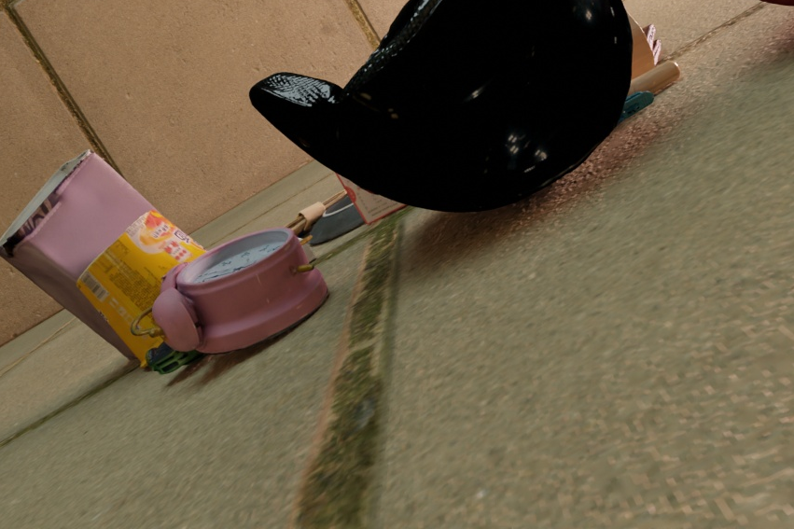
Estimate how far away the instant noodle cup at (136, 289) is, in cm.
87.2
